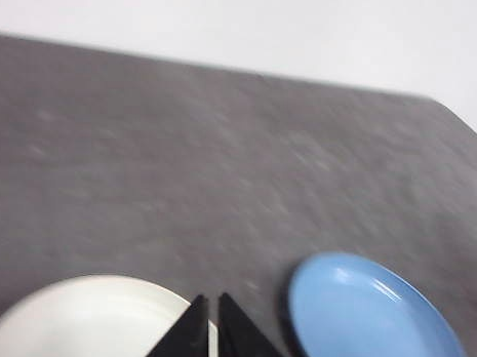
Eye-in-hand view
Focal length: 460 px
| the blue plate at x=378, y=344 forward offset from the jaw tips along the gripper's axis (centimetres) | 30 |
| fingertip move to the white plate at x=52, y=355 (centimetres) | 13 left, 17 down, 19 forward |
| the blue plate at x=378, y=344 vertical offset from gripper line, tool frame (centimetres) | 25 down |
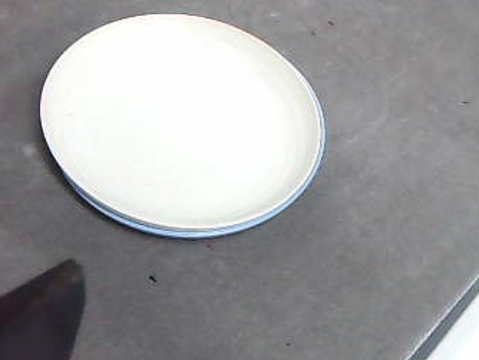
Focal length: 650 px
| the white plate at x=184, y=128 forward offset from the jaw tips along the gripper's axis (centimetres) | 36 |
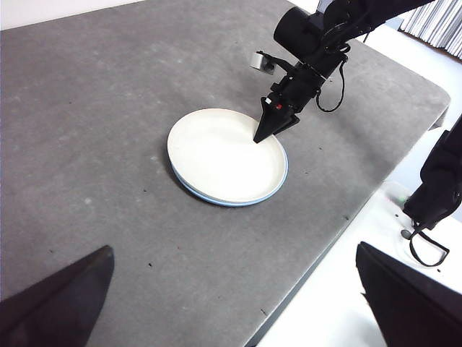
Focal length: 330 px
| the white plate at x=217, y=159 forward offset from the jaw tips along the gripper's axis (centimetres) | 43 |
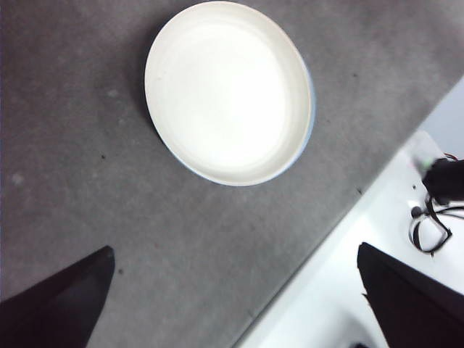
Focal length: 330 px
| the white plate at x=229, y=93 forward offset from the jaw tips along the gripper's axis (centimetres) | 30 |
